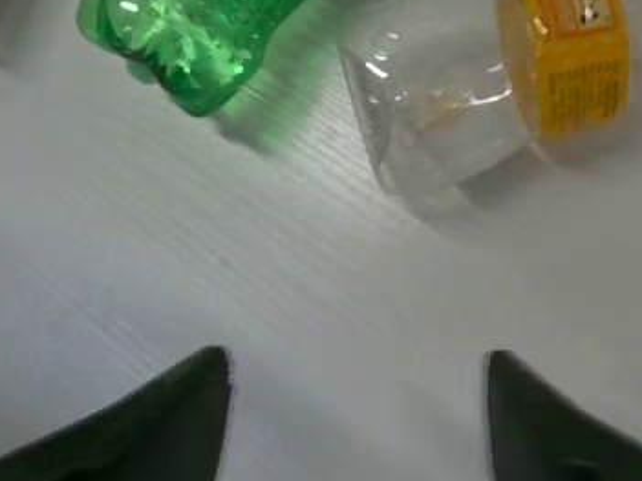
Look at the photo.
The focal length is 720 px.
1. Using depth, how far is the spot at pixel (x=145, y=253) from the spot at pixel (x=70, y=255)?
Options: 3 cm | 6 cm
3 cm
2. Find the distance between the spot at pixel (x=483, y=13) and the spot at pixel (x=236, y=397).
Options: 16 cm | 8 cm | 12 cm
16 cm
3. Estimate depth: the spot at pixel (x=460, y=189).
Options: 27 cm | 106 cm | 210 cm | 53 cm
27 cm
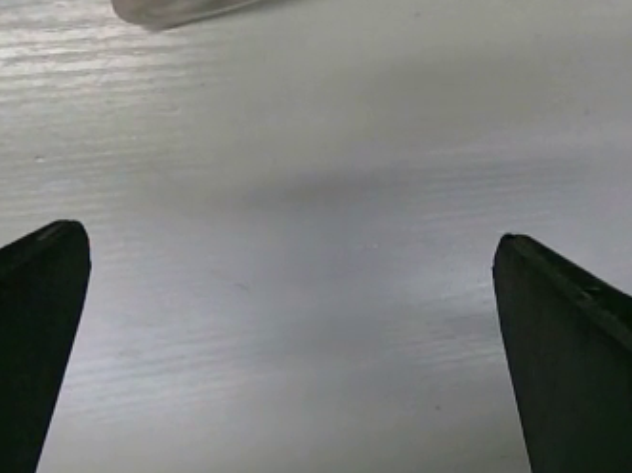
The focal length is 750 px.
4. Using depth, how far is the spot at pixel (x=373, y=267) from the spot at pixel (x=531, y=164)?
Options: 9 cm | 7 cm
7 cm
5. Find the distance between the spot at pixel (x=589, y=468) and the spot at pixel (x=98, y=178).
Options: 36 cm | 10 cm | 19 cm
19 cm
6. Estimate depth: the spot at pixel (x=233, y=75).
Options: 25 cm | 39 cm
25 cm
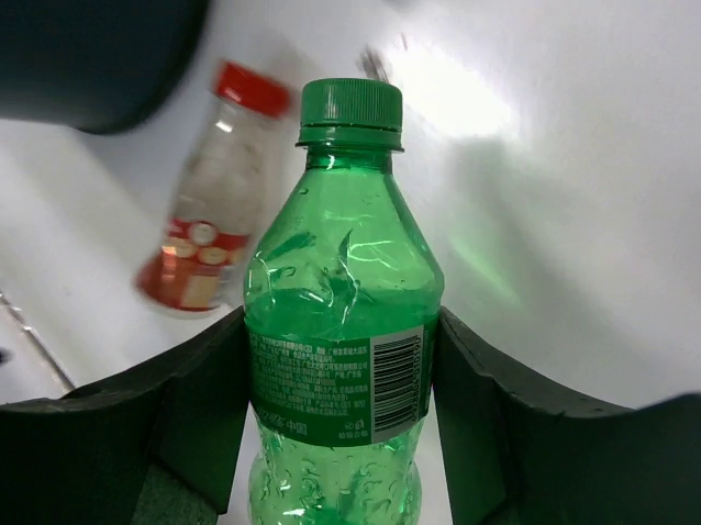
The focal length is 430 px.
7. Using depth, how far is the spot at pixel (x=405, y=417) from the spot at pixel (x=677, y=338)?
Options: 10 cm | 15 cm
15 cm
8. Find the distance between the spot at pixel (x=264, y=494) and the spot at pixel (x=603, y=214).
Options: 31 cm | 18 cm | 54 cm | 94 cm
18 cm
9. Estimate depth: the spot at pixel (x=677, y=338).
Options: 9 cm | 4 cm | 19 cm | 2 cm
19 cm
